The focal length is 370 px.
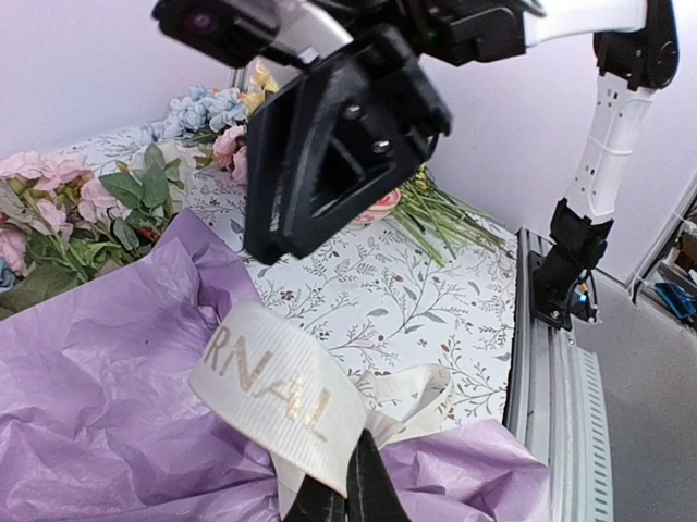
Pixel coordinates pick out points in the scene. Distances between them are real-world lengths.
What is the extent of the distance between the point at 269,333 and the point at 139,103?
0.719 m

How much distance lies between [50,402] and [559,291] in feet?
1.922

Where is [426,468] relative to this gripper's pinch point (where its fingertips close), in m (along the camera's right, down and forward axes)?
(0.041, 0.057, 0.073)

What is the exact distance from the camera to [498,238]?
612 mm

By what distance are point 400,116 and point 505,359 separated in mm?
313

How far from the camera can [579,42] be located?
512mm

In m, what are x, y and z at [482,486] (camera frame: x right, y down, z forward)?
(0.073, 0.123, 0.162)

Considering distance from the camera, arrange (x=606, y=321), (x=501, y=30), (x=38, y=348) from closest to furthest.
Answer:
(x=38, y=348) < (x=501, y=30) < (x=606, y=321)

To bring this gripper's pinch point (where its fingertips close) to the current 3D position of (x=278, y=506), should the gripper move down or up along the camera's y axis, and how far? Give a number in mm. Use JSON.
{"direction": "down", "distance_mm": 78}

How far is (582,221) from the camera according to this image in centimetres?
42.4

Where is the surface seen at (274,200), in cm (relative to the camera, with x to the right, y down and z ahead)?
(-2.7, -2.1, 14.0)

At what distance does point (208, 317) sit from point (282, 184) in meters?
0.147

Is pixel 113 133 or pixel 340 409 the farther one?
pixel 113 133

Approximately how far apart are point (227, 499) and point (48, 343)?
13.0cm

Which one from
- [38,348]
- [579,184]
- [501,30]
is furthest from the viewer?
[579,184]

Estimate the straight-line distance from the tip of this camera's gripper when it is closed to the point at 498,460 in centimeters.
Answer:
11.3

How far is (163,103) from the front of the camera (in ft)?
2.137

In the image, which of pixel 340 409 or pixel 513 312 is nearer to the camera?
pixel 340 409

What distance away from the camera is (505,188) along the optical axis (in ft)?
2.287

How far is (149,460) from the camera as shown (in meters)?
0.156

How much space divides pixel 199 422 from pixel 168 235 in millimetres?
151

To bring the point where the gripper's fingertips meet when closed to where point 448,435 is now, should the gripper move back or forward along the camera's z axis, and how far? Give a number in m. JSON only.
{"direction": "forward", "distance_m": 0.068}

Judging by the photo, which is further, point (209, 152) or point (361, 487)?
point (209, 152)

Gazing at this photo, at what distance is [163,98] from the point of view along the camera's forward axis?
64.5cm

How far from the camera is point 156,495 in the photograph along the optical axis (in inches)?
5.82

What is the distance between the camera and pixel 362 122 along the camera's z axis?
16.1 cm

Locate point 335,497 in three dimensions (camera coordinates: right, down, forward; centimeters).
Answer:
(-0.2, 4.9, 6.5)
